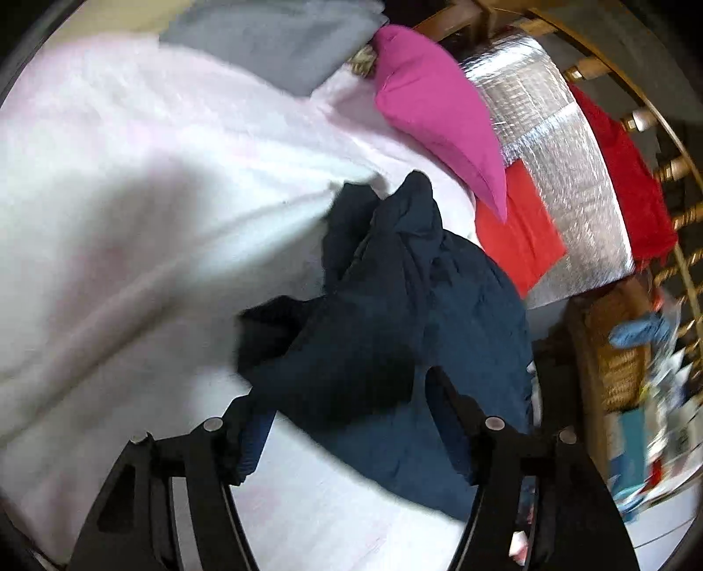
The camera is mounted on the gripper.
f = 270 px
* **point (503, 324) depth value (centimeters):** 28.5
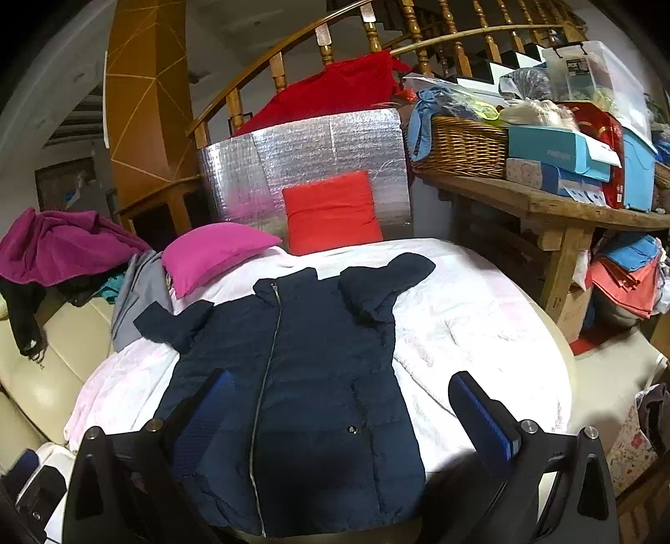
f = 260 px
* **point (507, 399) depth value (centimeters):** 33.0
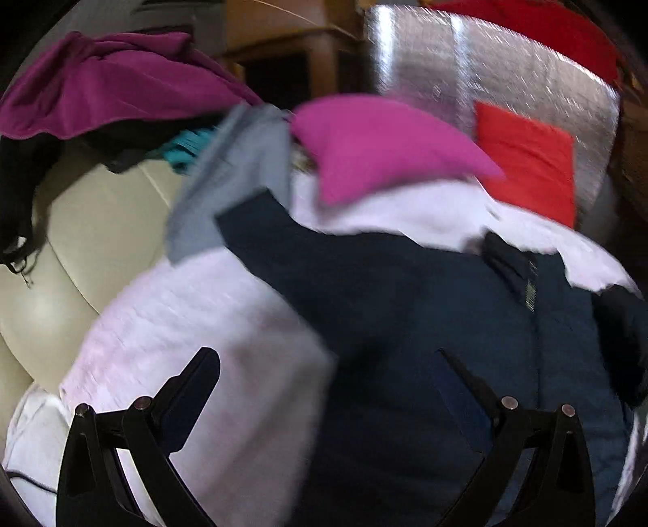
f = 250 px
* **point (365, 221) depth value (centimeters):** 46.4
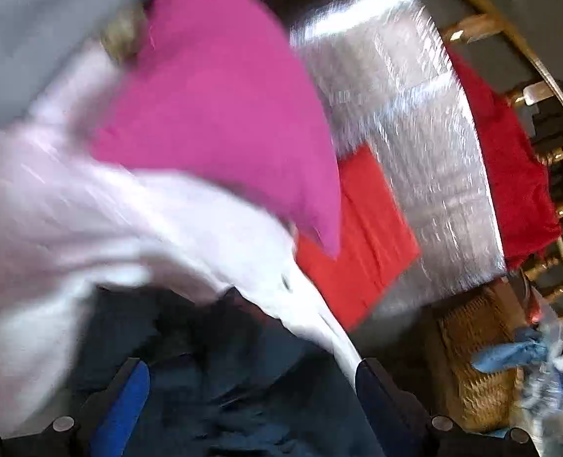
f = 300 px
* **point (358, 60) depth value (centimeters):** 71.3
